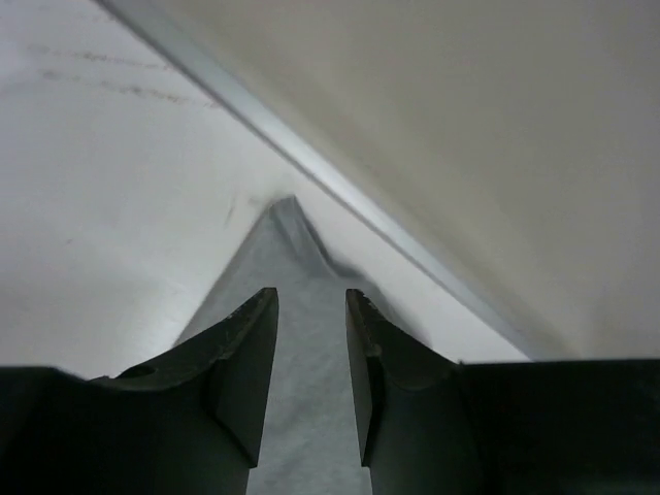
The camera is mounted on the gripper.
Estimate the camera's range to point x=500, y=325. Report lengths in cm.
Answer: Somewhere near 49.4 centimeters.
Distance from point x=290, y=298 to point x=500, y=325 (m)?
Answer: Estimated: 0.309 meters.
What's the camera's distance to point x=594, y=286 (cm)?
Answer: About 44.5 centimeters from the camera.
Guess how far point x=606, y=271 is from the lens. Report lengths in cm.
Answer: The depth is 44.4 centimeters.
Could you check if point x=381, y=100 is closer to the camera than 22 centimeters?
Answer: No
